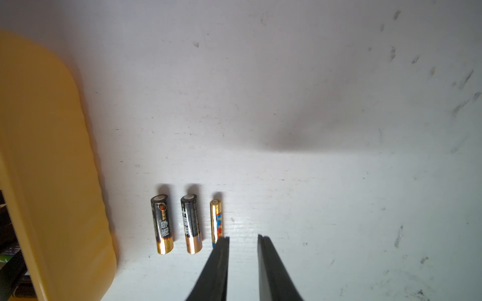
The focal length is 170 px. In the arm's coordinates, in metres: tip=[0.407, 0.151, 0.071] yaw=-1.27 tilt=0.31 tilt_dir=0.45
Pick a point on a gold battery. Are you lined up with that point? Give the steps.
Gold battery: at (164, 240)
Spot straight below the gripper: (244, 199)
Gap right in the image ≈ -0.070 m
Gap up in the image ≈ -0.034 m
Image right, in the arm's axes = (cos(yaw), sin(yaw)) = (cos(-1.27), sin(-1.27)) = (0.296, -0.955)
Image up, in the arm's axes = (-sin(yaw), cos(yaw)) = (0.955, 0.296)
Move = gap right × image right + gap up × image up = -0.070 × (0.296, -0.955) + (-0.034) × (0.955, 0.296) = (-0.053, 0.057) m
New position = tip + move = (0.407, 0.151) + (-0.053, 0.057) = (0.354, 0.208) m
Distance to move = √((-0.053)² + 0.057²) = 0.078 m
Lined up (within 0.02 m)? 0.078 ≥ 0.02, so no
